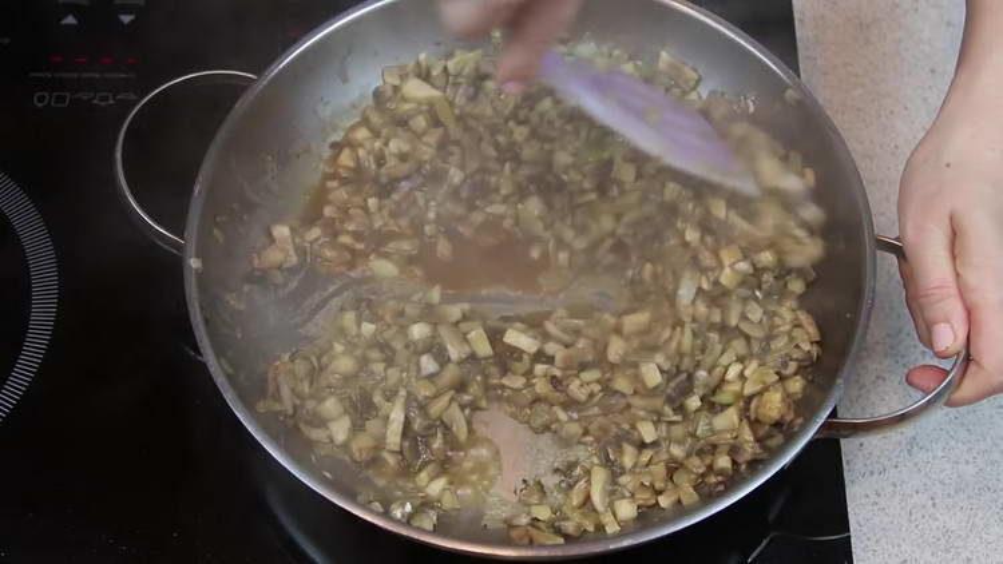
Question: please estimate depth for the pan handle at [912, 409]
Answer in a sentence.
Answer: I'd estimate 0.55 m.

